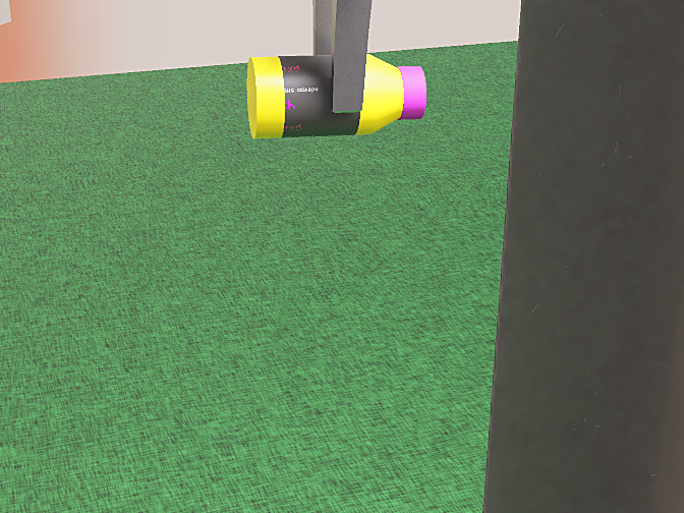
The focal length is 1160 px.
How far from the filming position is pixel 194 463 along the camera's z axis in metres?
2.315

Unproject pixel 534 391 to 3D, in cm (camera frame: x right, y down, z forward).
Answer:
(4.4, 3.1, 26.6)

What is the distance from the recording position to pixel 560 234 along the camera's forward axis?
0.248 meters

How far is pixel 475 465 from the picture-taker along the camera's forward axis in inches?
91.61

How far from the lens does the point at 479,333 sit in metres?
2.829

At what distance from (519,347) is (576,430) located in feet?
0.075

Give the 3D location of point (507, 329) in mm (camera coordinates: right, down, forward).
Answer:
(39, 17, 274)

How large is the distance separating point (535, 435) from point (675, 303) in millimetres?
49

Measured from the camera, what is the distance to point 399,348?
2.753 m

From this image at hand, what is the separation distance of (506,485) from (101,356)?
8.156 feet

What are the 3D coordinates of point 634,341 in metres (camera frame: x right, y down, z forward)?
(0.062, 0.018, 0.247)

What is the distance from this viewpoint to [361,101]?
626 mm

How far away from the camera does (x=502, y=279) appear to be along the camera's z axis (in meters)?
0.281

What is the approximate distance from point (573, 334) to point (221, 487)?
2058 mm

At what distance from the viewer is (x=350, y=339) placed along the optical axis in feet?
9.150

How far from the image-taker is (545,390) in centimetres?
26.4
